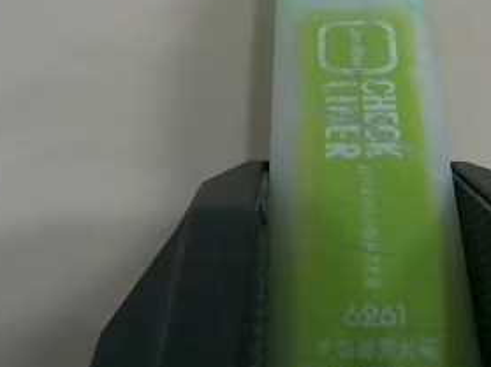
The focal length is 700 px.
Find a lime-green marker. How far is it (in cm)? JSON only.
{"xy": [365, 176], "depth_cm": 9.1}
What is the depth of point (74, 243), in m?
0.110
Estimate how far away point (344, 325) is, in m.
0.079
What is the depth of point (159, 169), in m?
0.120
